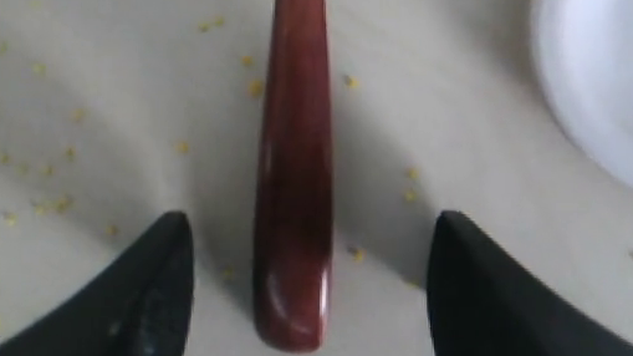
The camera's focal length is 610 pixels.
What do the fingertips have to move, sideways, up/down and forward/back, to reach the dark reddish wooden spoon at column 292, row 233? Report lengths in mm. No need to be exact. Just the number. Use signs: + is right and down and forward. -> [-4, -2, +4]
